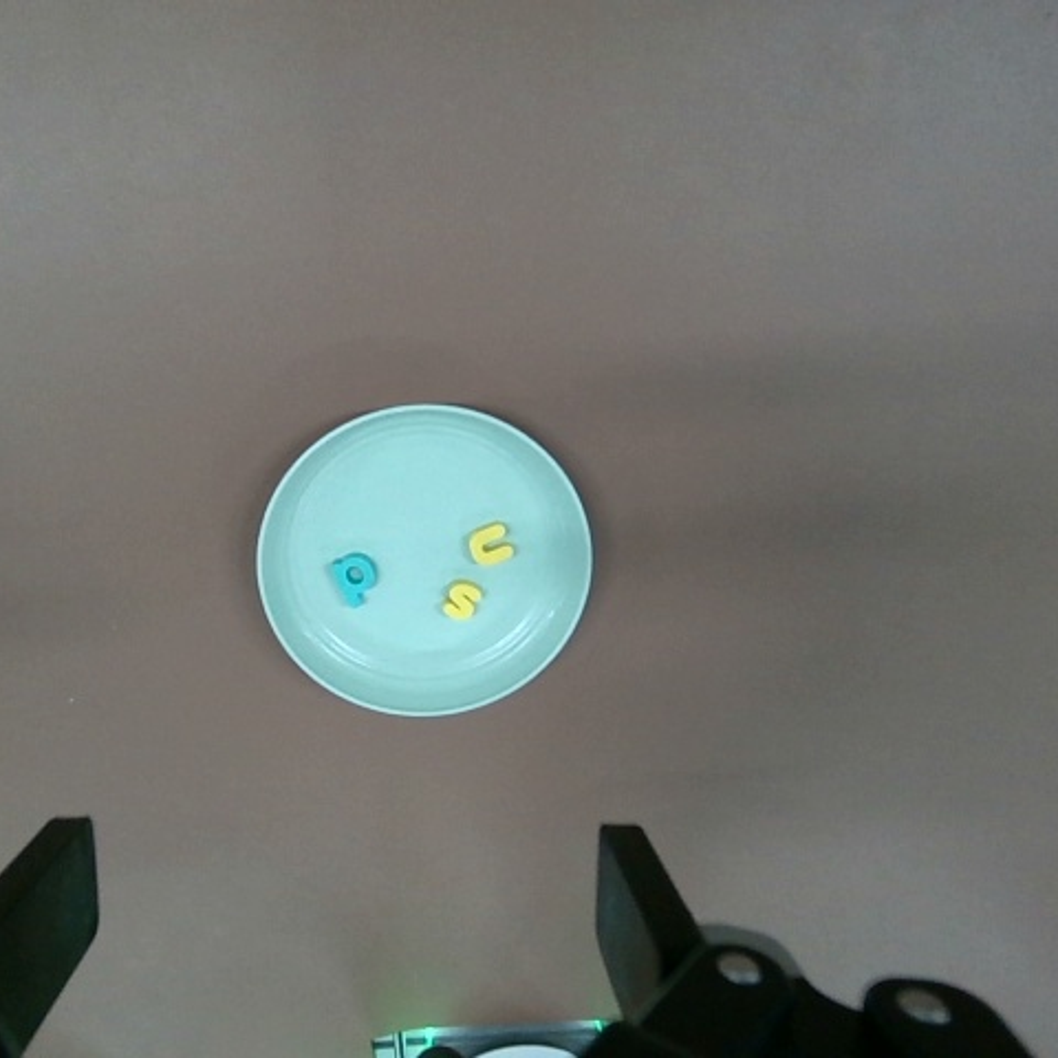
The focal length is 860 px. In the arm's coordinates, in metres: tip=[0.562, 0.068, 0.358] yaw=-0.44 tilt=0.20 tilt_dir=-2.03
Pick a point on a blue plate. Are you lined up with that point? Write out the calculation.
Blue plate: at (397, 486)
Where the gripper would land: (387, 449)
Gap right in the image ~ 0.005 m
Gap up in the image ~ -0.023 m
Image right, in the arm's axes = (cos(yaw), sin(yaw)) = (cos(-0.44), sin(-0.44)) = (0.905, -0.426)
Image up, in the arm's axes = (-sin(yaw), cos(yaw)) = (0.426, 0.905)
Move = gap right * image right + gap up * image up = 0.005 * (0.905, -0.426) + (-0.023) * (0.426, 0.905) = (-0.005, -0.023) m
New position = tip + move = (0.562, 0.068) + (-0.005, -0.023) = (0.557, 0.045) m
Distance to move = sqrt((-0.005)**2 + (-0.023)**2) = 0.024 m
Lined up (within 0.02 m)? 0.024 >= 0.02, so no
